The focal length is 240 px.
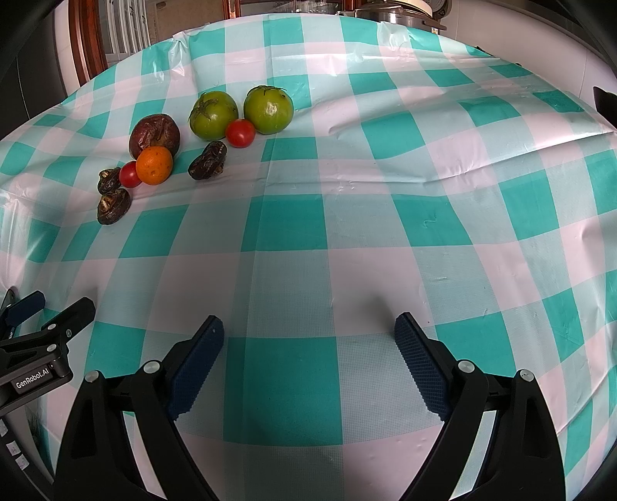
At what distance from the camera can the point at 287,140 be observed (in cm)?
24.8

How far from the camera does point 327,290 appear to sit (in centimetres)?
13.4

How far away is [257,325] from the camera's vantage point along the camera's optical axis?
0.396 feet

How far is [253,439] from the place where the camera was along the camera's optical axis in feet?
0.276

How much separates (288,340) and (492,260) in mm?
157

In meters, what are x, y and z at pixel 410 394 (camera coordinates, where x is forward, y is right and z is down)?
(0.096, 0.050, 0.068)

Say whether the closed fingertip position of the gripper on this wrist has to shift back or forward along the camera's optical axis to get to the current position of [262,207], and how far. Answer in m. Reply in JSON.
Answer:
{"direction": "forward", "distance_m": 0.048}

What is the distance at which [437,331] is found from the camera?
0.115 meters

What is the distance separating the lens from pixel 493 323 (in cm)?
11.3

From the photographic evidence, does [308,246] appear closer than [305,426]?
No

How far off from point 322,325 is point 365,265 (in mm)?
47

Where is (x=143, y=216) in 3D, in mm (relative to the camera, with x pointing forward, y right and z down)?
(179, -156, -37)

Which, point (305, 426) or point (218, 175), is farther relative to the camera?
point (218, 175)

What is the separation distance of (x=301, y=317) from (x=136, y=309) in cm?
11.0

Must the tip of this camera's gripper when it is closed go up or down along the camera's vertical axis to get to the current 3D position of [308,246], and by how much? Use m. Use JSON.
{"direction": "up", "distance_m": 0.043}

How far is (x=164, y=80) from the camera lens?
241 millimetres

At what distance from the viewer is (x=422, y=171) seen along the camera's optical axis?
0.199m

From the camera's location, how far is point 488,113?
0.153m

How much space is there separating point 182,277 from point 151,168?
0.435 ft

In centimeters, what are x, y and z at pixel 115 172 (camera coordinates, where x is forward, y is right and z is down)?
(20.7, -24.2, -10.4)

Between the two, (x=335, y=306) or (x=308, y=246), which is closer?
(x=335, y=306)

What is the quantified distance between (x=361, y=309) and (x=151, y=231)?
0.174 m

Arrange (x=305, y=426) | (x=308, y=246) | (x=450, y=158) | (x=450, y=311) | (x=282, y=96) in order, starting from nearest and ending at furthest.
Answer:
1. (x=305, y=426)
2. (x=450, y=311)
3. (x=308, y=246)
4. (x=450, y=158)
5. (x=282, y=96)

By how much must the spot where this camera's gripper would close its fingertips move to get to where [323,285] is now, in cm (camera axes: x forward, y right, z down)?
(0.6, 0.6, -2.0)

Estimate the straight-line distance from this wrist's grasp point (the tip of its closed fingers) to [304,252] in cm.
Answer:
4.4

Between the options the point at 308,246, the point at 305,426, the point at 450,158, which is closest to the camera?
the point at 305,426

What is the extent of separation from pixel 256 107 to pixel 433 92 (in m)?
0.214
